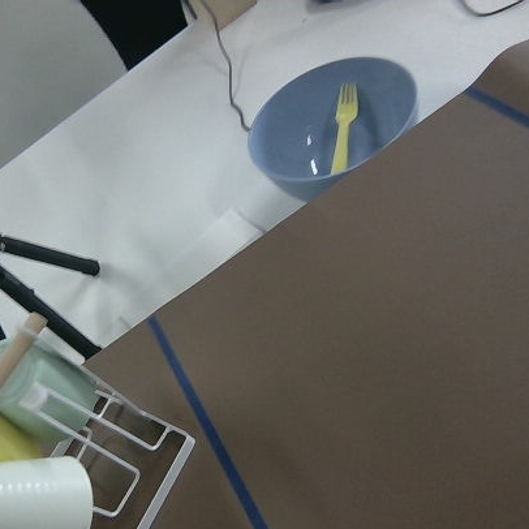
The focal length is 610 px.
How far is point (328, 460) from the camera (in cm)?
46.8
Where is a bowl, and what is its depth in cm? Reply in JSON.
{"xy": [293, 127], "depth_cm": 74.7}
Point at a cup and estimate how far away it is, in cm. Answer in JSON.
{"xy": [21, 508], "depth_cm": 41.0}
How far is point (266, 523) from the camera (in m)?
0.465
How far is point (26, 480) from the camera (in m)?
0.422
